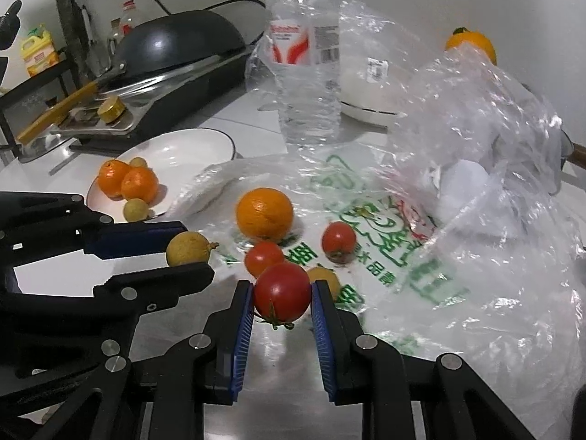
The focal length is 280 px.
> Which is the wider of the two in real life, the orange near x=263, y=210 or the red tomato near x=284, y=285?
orange
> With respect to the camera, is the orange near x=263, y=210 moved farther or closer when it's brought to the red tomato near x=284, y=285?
closer
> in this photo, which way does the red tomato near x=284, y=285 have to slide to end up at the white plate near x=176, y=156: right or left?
left
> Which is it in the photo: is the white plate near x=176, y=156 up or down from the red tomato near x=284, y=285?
up
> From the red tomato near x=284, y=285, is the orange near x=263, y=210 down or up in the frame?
up
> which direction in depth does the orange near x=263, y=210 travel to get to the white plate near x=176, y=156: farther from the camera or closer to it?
farther
